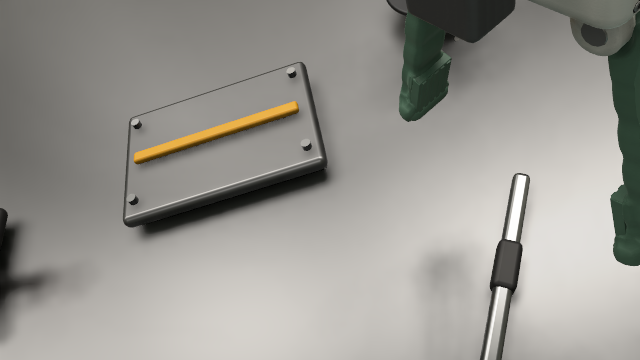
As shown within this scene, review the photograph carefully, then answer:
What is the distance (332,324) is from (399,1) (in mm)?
306

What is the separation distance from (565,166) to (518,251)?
0.09 meters

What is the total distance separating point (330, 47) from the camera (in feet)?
1.80

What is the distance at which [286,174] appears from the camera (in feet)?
1.47

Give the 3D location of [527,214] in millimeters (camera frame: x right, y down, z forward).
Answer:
(147, 24, 391)

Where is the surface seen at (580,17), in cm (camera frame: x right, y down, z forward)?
(7.8, -4.8, 16.4)

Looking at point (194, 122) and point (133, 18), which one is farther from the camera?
point (133, 18)

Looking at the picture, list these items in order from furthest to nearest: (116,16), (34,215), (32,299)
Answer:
(116,16) → (34,215) → (32,299)

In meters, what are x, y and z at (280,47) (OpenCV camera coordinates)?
(-0.041, -0.137, 0.569)

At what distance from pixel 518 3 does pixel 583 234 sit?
0.25 metres

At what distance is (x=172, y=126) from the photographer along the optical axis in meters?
0.51

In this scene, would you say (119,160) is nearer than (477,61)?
No

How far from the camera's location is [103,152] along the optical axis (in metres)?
0.55

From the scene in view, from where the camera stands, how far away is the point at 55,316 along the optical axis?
0.45 metres

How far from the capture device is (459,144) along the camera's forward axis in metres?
0.44

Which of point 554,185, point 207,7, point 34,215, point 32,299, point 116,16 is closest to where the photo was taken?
point 554,185

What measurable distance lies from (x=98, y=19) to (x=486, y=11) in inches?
25.17

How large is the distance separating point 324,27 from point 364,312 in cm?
31.2

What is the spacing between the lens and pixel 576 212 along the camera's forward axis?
15.03 inches

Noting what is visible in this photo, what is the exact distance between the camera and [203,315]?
0.41m

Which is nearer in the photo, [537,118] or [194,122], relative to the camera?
[537,118]

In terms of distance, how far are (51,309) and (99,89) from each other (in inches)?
10.26

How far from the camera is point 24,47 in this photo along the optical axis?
0.71 m
